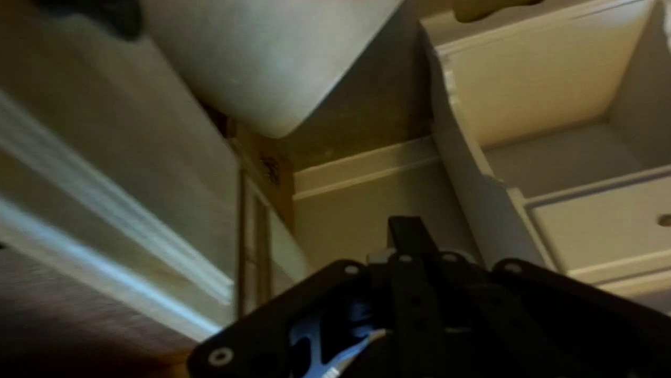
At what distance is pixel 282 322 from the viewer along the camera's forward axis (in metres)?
0.10

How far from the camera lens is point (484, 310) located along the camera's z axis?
9.4 centimetres

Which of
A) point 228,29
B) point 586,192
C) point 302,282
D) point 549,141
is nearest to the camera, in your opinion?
point 302,282

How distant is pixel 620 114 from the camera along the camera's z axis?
93.6 centimetres

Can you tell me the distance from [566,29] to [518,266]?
0.84 meters

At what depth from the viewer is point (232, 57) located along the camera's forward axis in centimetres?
38.2

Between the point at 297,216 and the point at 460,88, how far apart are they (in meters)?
0.53

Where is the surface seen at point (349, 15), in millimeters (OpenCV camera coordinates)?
(13, -162, 364)

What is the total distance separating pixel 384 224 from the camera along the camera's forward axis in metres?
1.01

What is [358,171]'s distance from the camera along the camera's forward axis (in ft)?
3.60

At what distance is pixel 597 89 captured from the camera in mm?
909

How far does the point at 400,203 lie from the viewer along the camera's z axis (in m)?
1.03

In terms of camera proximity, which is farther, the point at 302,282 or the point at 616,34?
the point at 616,34

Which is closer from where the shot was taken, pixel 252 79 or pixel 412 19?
pixel 252 79

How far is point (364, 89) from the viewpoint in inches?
37.12

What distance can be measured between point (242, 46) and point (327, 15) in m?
0.09

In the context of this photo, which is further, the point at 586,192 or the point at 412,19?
the point at 412,19

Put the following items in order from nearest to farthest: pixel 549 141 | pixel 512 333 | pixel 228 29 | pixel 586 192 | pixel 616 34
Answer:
pixel 512 333 → pixel 228 29 → pixel 586 192 → pixel 616 34 → pixel 549 141

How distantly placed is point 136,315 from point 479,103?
31.60 inches

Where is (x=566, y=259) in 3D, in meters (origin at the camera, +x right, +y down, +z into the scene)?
(0.288, 0.088, 0.480)

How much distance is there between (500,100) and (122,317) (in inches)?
33.39

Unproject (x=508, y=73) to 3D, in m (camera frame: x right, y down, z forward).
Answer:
(0.372, -0.248, 0.832)

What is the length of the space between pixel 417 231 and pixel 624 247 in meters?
0.46
